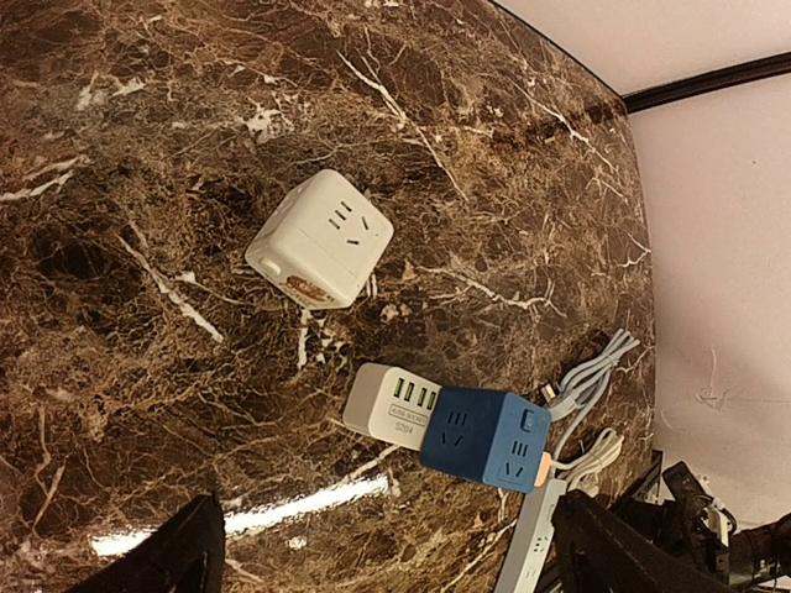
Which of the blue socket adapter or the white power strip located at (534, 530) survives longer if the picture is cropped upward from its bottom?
the blue socket adapter
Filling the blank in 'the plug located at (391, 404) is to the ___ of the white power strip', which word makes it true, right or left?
left
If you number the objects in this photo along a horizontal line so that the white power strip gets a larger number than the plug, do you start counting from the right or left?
left
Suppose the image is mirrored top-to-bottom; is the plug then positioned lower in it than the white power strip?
yes
